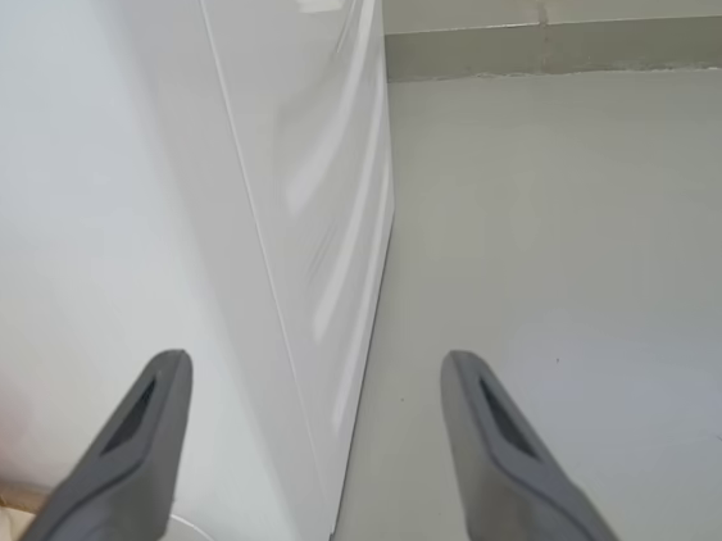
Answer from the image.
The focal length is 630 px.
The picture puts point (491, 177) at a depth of 711 mm.
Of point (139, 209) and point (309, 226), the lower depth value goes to point (139, 209).
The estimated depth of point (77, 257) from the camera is 199 mm.
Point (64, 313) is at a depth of 220 mm.
